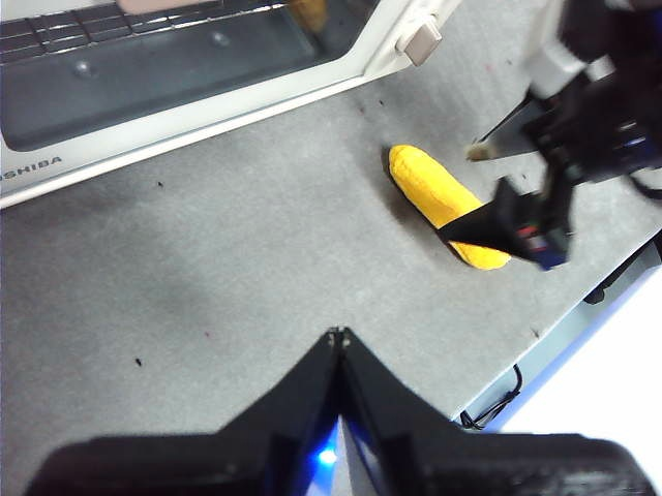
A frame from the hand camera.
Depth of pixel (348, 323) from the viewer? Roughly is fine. About 35 cm.
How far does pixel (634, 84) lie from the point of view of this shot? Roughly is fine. About 25 cm.
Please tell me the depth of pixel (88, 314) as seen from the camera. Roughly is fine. About 29 cm.
